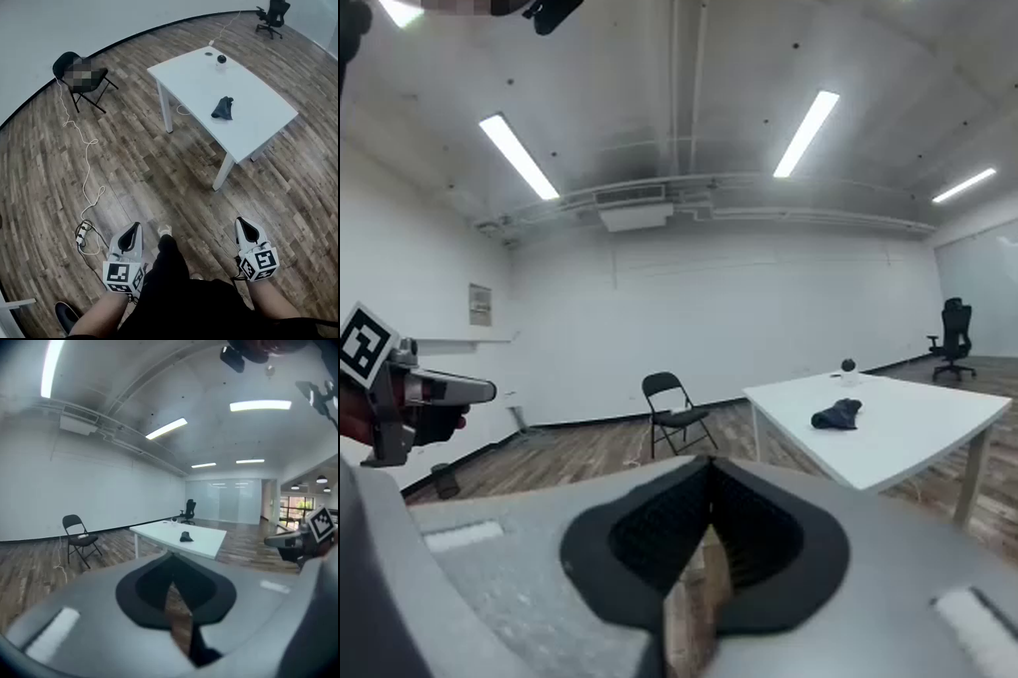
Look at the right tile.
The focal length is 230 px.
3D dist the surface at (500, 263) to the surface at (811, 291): 4.6 m
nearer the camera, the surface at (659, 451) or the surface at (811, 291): The surface at (659, 451)
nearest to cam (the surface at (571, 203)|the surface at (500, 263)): The surface at (571, 203)
